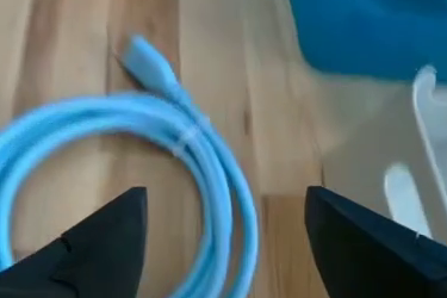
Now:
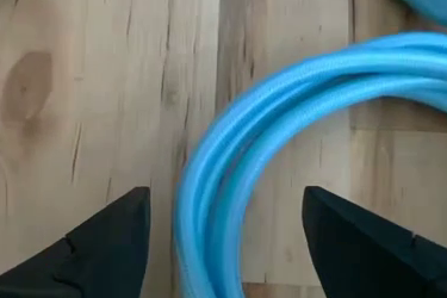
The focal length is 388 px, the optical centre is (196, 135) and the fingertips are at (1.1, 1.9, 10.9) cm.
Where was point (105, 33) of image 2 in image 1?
out of view
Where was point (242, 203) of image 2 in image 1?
[16, 187]
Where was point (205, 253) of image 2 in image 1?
out of view
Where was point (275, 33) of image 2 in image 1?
[57, 92]
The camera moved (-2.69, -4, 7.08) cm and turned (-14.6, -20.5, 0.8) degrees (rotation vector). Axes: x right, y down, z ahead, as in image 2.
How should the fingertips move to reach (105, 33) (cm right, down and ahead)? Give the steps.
In image 1: out of view, so can't triangulate
Estimated depth: about 13.3 cm
Right of the camera = (x - centre x) * depth / focal length = (105 - 196) * 13.3 / 388 = -3.1 cm
Down from the camera = (y - centre y) * depth / focal length = (33 - 135) * 13.3 / 388 = -3.5 cm
Offset = (right, down, depth) - fingertips = (-3.1, -3.5, 13.3) - (1.1, 1.9, 10.9) = (-4.2, -5.4, 2.4) cm
Is that point where the fingertips would close? no
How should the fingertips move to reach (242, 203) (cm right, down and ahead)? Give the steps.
In image 1: (16, 187)
Lens distortion: small
With the camera's turn undone = (16, 187) rotated by (14.6, 20.5, -0.8) degrees = (167, 88)
Parallax in y = 88 - 203 = -115 px
Pixels from centre = 88 - 135 = -47 px
Depth = (focal length * move down - pixels from centre * move ahead) / parallax = (388 * (-4) - (-47) * 7.08) / (-115) = (-1552 - (-332.76)) / (-115) = -1219.24 / (-115) = 10.6 cm
Right of the camera = (x - centre x) * depth / focal length = (242 - 196) * 10.6 / 388 = 1.3 cm
Down from the camera = (y - centre y) * depth / focal length = (203 - 135) * 10.6 / 388 = 1.9 cm
Offset = (right, down, depth) - fingertips = (1.3, 1.9, 10.6) - (1.1, 1.9, 10.9) = (0.2, 0.0, -0.3) cm
Is that point where the fingertips would close? yes
